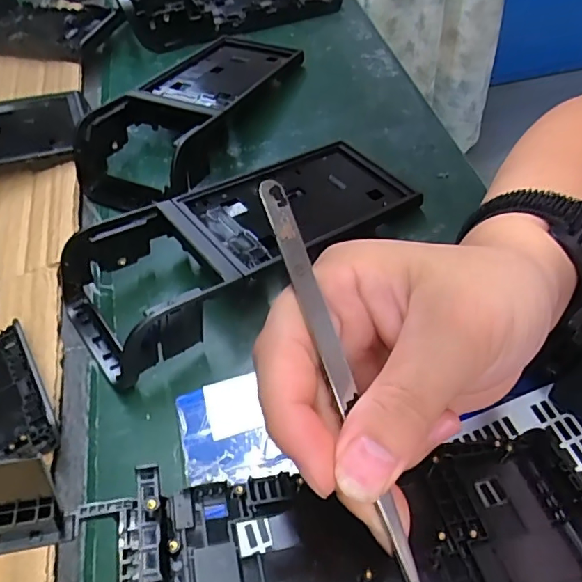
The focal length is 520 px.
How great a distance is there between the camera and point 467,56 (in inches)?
49.21

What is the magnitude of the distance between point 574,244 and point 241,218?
17.4cm

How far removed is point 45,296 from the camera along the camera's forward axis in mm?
299

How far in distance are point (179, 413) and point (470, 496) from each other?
0.455ft

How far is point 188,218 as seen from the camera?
0.288 metres

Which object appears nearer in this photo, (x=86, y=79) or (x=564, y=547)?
(x=564, y=547)

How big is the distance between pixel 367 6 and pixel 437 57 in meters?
0.203

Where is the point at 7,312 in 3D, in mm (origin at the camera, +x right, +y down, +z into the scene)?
(-158, 12, 295)

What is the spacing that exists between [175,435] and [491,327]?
166 mm

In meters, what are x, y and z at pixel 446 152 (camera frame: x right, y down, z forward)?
(0.116, -0.103, 0.381)

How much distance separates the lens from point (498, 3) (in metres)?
1.226

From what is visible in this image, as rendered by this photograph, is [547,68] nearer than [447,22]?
No

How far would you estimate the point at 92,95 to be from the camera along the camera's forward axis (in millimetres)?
450

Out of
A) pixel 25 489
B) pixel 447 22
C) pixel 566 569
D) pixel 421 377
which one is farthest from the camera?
pixel 447 22

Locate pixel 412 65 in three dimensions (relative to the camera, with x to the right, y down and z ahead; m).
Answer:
(0.295, -0.548, 1.241)

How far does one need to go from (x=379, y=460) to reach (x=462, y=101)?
139.2 centimetres

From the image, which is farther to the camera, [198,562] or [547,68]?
[547,68]

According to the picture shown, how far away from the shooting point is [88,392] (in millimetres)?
269

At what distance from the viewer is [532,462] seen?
189 millimetres

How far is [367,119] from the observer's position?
1.353ft

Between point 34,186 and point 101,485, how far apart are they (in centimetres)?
21.8

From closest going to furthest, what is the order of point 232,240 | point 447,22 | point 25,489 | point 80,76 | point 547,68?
1. point 25,489
2. point 232,240
3. point 80,76
4. point 447,22
5. point 547,68

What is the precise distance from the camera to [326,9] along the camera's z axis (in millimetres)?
540
